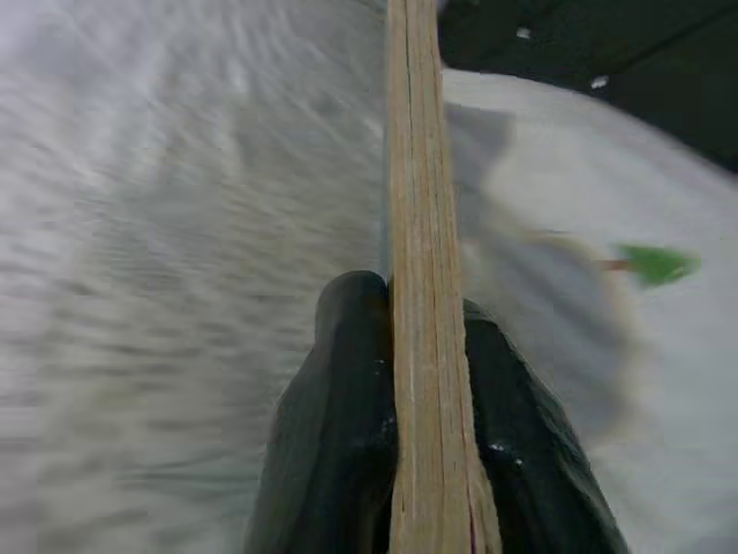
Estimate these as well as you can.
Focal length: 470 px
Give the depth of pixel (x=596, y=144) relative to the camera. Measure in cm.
The depth is 37.7 centimeters.
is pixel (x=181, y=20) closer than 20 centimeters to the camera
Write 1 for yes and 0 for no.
0
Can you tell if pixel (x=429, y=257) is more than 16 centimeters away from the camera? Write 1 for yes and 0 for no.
0
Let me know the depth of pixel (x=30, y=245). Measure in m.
Somewhere near 0.217 meters.
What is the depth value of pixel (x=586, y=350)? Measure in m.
I'd estimate 0.289 meters.
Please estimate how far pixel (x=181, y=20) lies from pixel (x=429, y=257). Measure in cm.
I'd say 57.6 centimeters.
